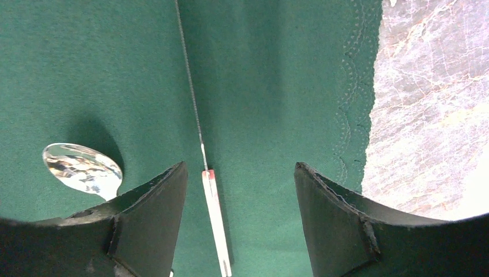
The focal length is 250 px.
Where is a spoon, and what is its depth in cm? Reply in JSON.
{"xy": [82, 167], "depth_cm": 14.0}
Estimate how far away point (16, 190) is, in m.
0.16
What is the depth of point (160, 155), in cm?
16.6
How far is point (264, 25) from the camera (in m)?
0.14
